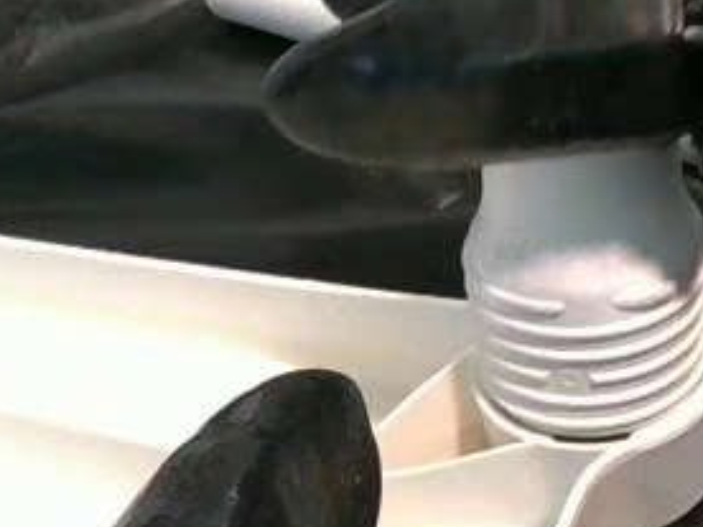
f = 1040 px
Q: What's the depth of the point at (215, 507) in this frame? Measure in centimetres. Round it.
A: Roughly 7 centimetres from the viewpoint.
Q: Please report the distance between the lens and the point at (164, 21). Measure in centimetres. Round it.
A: Estimated at 38 centimetres.
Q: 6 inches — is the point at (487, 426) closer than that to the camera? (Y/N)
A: N
